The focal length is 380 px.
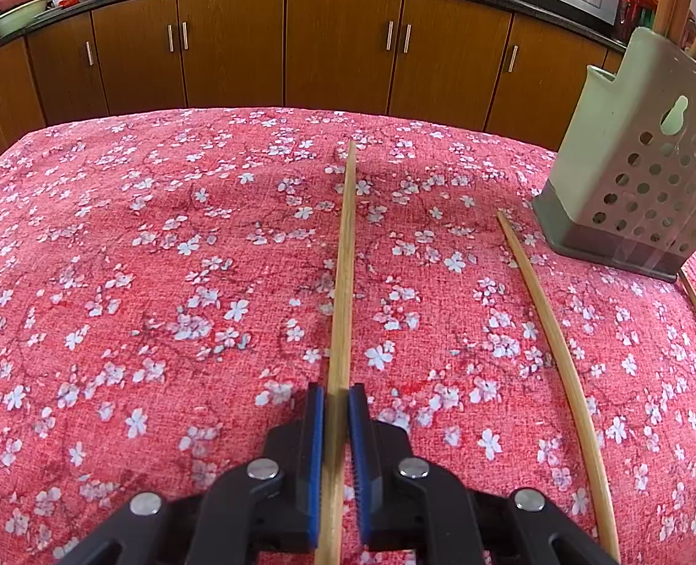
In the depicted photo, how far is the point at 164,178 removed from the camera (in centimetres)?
20.0

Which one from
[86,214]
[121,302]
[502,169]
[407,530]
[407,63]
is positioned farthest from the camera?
[407,63]

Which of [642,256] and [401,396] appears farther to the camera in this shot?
[642,256]

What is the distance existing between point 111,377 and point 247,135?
0.615 ft

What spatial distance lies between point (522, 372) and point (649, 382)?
0.079 meters

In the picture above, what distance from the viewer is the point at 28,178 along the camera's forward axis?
0.663ft

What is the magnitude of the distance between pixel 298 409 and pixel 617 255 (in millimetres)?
205

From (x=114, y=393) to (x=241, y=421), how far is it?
0.163 feet

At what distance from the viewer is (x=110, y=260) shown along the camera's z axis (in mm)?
154

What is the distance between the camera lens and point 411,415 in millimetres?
122

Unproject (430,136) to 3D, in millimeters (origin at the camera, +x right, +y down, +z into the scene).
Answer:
(62, -110, 265)

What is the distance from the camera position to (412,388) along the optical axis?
129 millimetres

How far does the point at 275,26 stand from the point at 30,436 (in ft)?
4.183

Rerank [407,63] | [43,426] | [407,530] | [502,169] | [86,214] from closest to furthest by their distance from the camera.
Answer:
1. [407,530]
2. [43,426]
3. [86,214]
4. [502,169]
5. [407,63]

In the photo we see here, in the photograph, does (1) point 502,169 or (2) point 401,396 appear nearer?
(2) point 401,396

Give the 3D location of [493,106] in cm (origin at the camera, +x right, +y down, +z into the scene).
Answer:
(53.0, -64.2, 118.6)

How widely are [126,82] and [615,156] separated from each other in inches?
59.89

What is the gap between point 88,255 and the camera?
15.4 cm

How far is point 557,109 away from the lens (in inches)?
45.50

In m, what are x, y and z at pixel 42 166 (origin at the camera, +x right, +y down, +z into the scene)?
(-0.237, -0.097, 0.213)

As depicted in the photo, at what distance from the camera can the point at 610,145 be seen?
0.144 meters

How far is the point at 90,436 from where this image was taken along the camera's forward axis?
3.92 inches

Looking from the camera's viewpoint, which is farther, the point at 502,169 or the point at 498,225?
the point at 502,169
